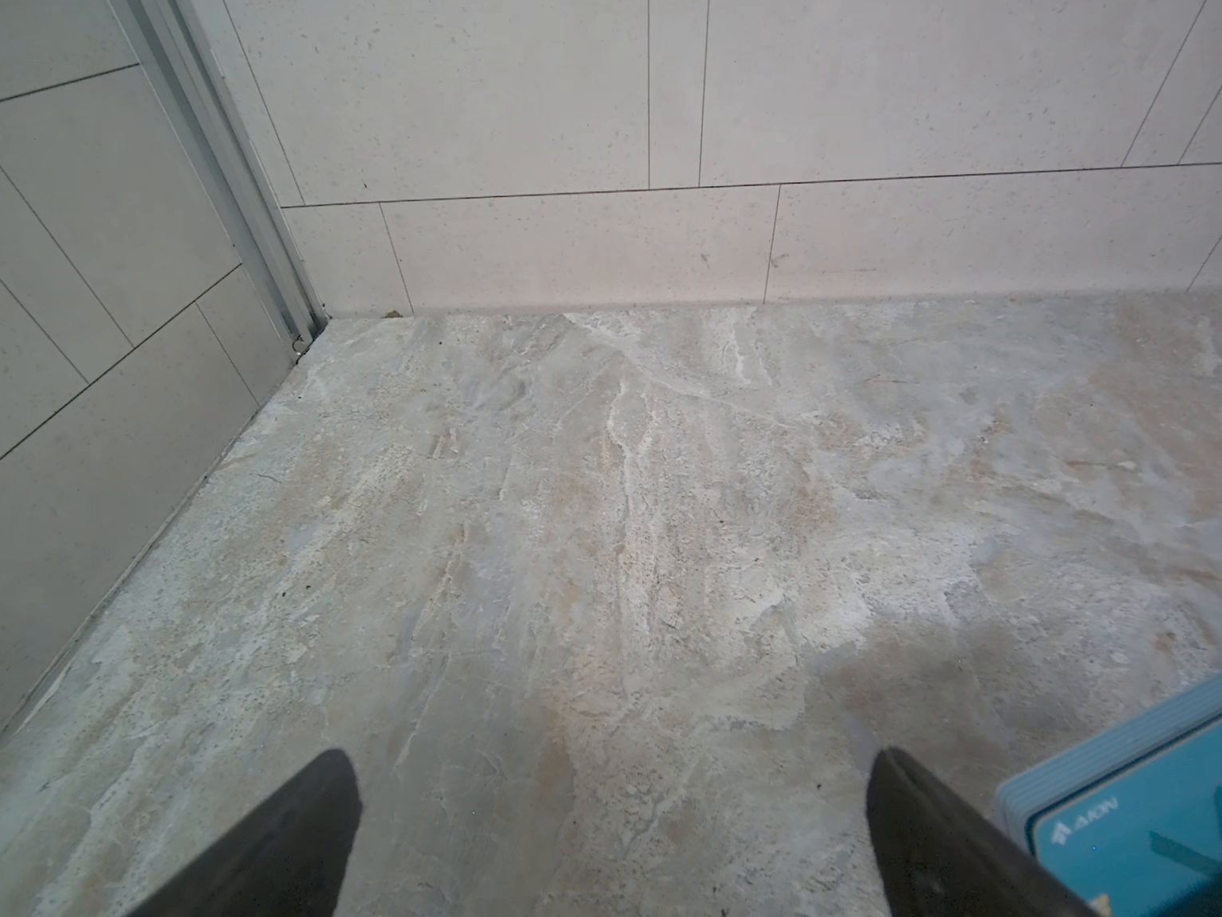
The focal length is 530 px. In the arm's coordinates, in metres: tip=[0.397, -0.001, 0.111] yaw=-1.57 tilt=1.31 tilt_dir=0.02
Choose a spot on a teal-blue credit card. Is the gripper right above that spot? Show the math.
Teal-blue credit card: at (1200, 832)
Where the gripper would land: below the picture
Error right in the picture ~ 0.135 m
Error up in the picture ~ 0.002 m
Picture right, in the arm's axes = (cos(yaw), sin(yaw)) = (cos(-1.57), sin(-1.57)) = (0.001, -1.000)
Picture up, in the arm's axes = (-sin(yaw), cos(yaw)) = (1.000, 0.001)
Move = error right * picture right + error up * picture up = 0.135 * (0.001, -1.000) + 0.002 * (1.000, 0.001) = (0.002, -0.135) m
New position = tip + move = (0.397, -0.001) + (0.002, -0.135) = (0.399, -0.136) m
Length of the move = sqrt(0.002**2 + (-0.135)**2) = 0.135 m
Lined up (within 0.02 m)? 0.135 >= 0.02, so no
